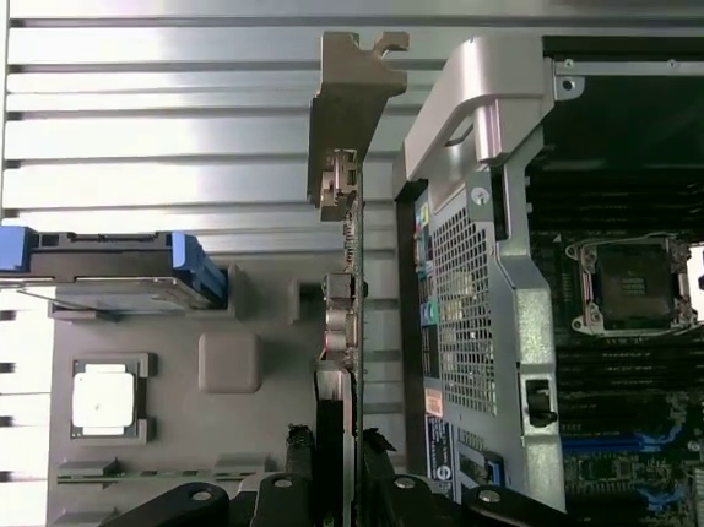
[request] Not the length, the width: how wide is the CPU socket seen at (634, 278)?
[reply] 8.2 centimetres
